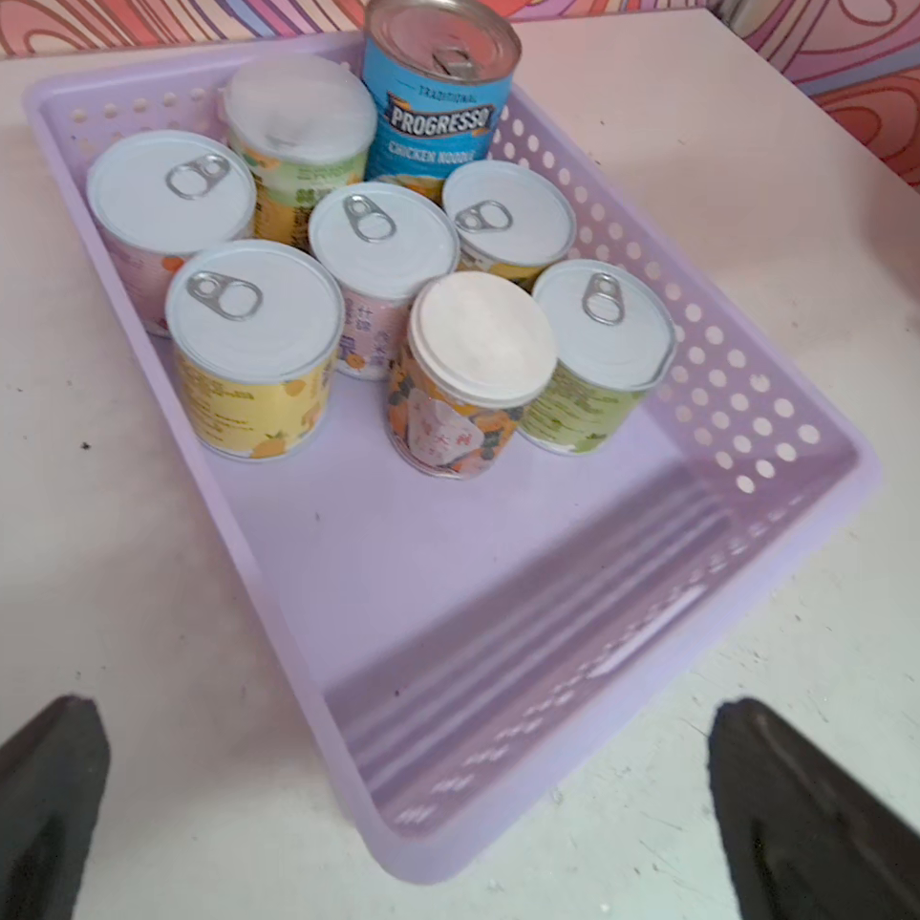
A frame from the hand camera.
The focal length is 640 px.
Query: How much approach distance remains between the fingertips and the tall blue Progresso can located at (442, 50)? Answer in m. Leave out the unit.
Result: 0.305
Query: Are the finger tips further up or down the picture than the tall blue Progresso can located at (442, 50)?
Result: down
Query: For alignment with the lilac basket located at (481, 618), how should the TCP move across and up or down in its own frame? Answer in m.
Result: 0.034 to the right / 0.130 down
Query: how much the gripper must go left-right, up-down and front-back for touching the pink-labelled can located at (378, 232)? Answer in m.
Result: 0.013 to the left / 0.002 up / 0.250 forward
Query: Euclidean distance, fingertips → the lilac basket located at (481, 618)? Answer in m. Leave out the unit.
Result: 0.197
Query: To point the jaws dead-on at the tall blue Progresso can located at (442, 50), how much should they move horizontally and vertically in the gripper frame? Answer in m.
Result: 0.020 to the right / 0.077 up
